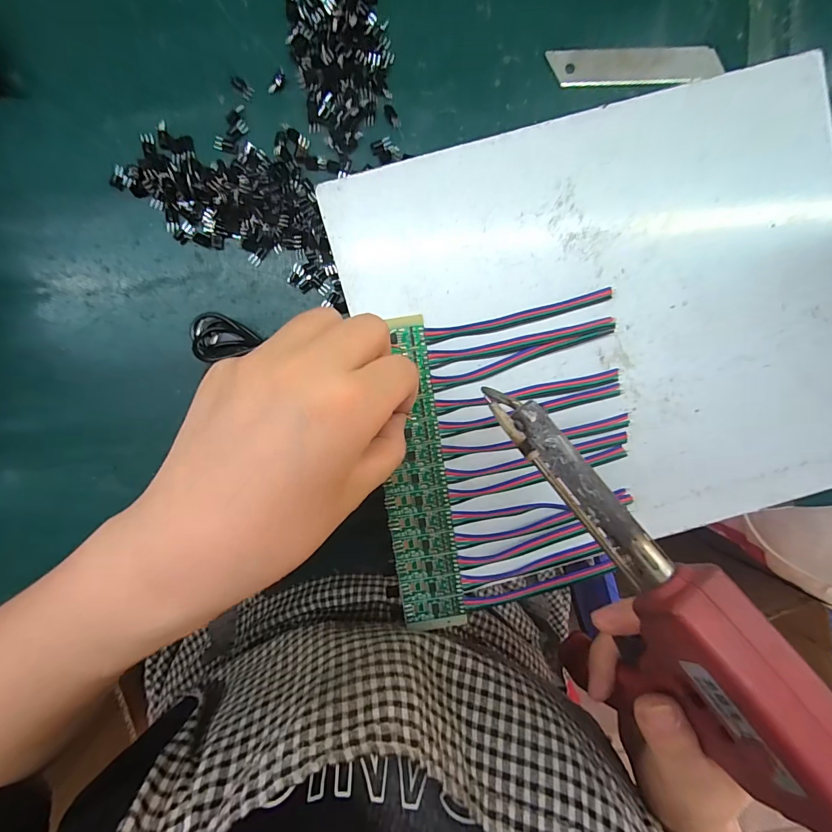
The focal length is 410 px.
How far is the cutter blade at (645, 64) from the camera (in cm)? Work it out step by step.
Edges: (550, 68), (722, 64)
True span ≈ 9.5 cm
Apparent span = √((722 − 550)² + (68 − 64)²) = 172 px
Distance = focal length × true span ÷ apparent span = 410 × 9.5 ÷ 172 = 22.6 cm
